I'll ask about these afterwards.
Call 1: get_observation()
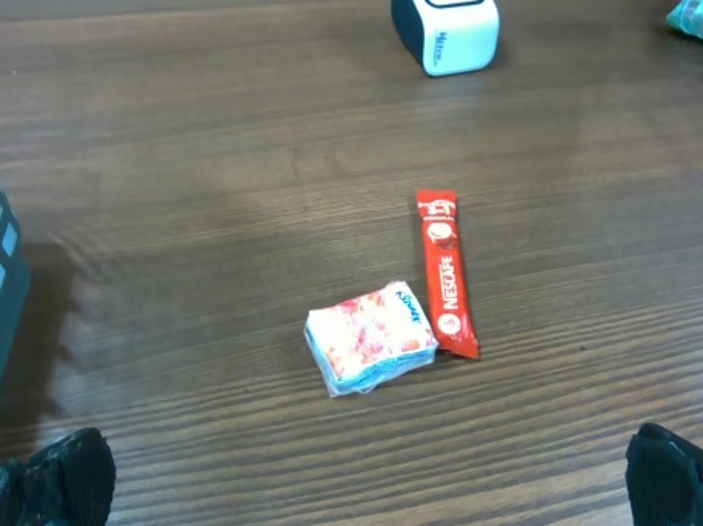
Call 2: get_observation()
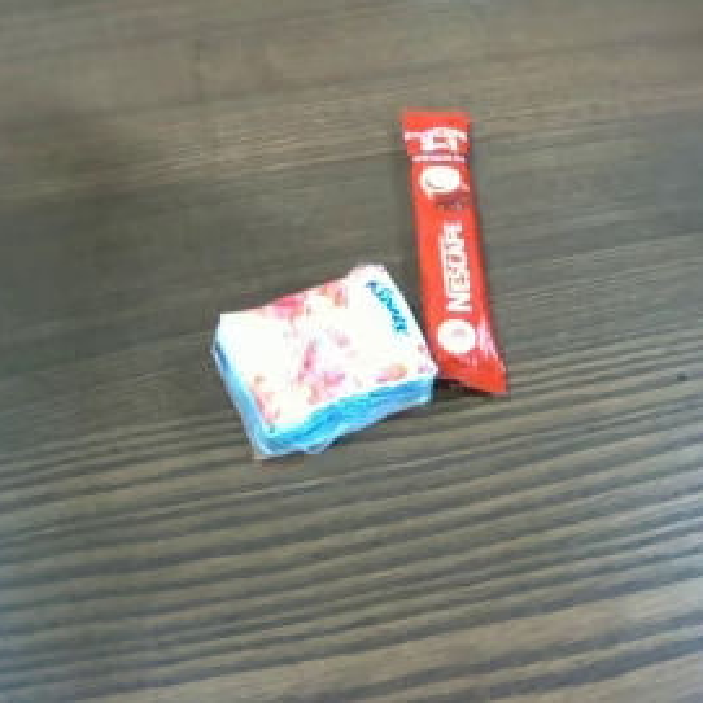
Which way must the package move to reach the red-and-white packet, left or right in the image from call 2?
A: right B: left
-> A: right
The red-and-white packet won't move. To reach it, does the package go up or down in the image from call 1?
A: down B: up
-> B: up
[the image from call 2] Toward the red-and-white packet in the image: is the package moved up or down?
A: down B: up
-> B: up
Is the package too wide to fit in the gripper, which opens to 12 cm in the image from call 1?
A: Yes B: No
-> B: No
